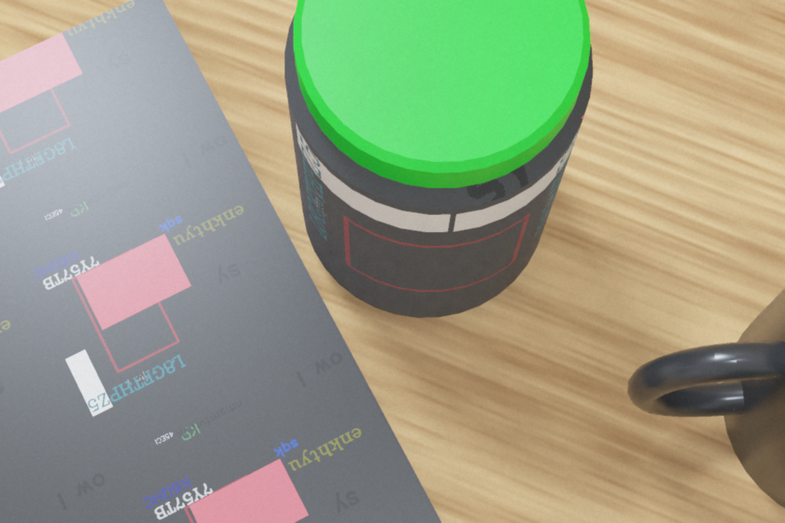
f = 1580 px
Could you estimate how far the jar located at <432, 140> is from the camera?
I'd estimate 363mm.
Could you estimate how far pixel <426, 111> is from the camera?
I'd estimate 365mm.
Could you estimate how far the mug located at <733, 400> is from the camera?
I'd estimate 457mm.
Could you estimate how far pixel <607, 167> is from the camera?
I'd estimate 504mm.
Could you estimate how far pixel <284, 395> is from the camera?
I'd estimate 471mm.
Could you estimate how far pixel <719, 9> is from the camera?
I'd estimate 520mm.
